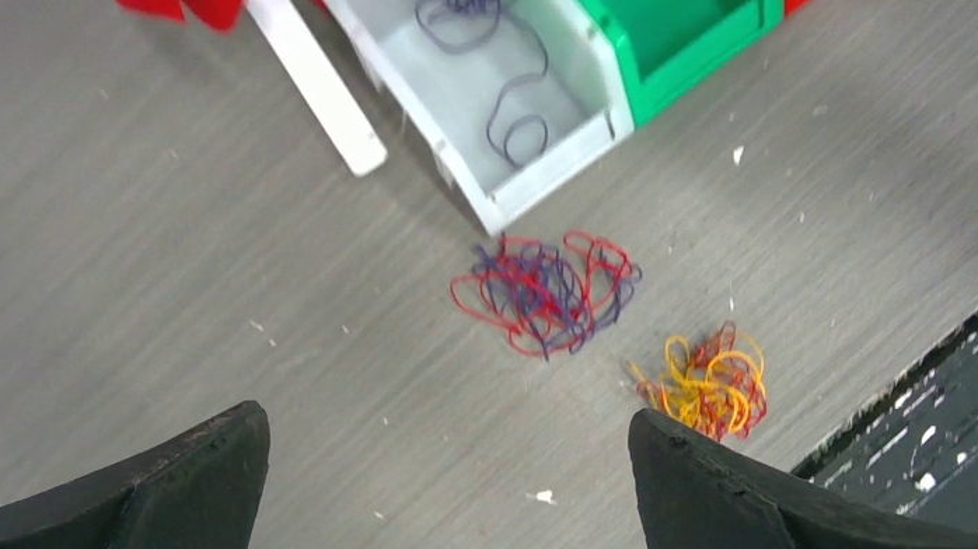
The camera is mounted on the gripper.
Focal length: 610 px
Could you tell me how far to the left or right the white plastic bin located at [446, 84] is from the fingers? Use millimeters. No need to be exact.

left: 5 millimetres

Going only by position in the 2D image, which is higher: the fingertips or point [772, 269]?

point [772, 269]

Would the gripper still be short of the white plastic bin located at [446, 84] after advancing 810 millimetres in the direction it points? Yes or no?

no

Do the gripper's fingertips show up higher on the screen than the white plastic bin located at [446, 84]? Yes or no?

no

